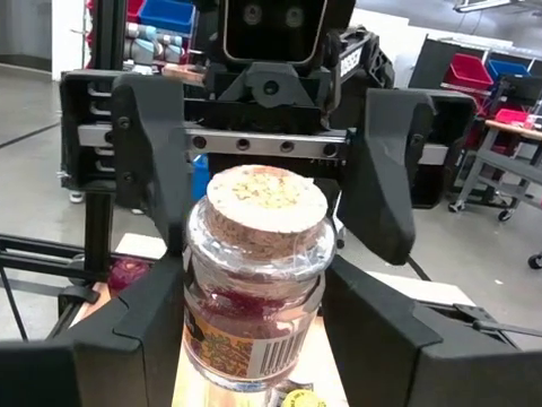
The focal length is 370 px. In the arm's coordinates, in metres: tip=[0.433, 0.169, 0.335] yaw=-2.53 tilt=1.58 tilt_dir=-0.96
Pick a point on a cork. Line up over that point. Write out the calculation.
Cork: pixel (267, 207)
Where the gripper would land: (254, 267)
Gap right in the image ≈ -0.002 m
Gap up in the image ≈ -0.011 m, after correcting for the viewing angle (in raw pixels, the point is above the landing spot)
Image right, in the arm's axes = (cos(yaw), sin(yaw)) = (cos(-2.53), sin(-2.53)) = (-0.819, -0.574)
Image up, in the arm's axes = (-sin(yaw), cos(yaw)) = (0.574, -0.819)
Move = gap right * image right + gap up * image up = -0.002 * (-0.819, -0.574) + (-0.011) * (0.574, -0.819) = (-0.005, 0.010) m
Target = tip + move = (0.433, 0.169) + (-0.005, 0.010) = (0.428, 0.179) m
Length of the move = sqrt((-0.005)^2 + 0.010^2) = 0.011 m
Lined up to begin with (within 0.02 m)? 0.011 < 0.02, so yes
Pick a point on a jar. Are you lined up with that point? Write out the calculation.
Jar: pixel (259, 254)
Where the gripper would land: (254, 267)
Gap right in the image ≈ -0.002 m
Gap up in the image ≈ -0.019 m, after correcting for the viewing angle (in raw pixels, the point is above the landing spot)
Image right, in the arm's axes = (cos(yaw), sin(yaw)) = (cos(-2.53), sin(-2.53)) = (-0.819, -0.574)
Image up, in the arm's axes = (-sin(yaw), cos(yaw)) = (0.574, -0.819)
Move = gap right * image right + gap up * image up = -0.002 * (-0.819, -0.574) + (-0.019) * (0.574, -0.819) = (-0.009, 0.017) m
Target = tip + move = (0.433, 0.169) + (-0.009, 0.017) = (0.424, 0.186) m
Length of the move = sqrt((-0.009)^2 + 0.017^2) = 0.019 m
Lined up (within 0.02 m)? 0.019 < 0.02, so yes
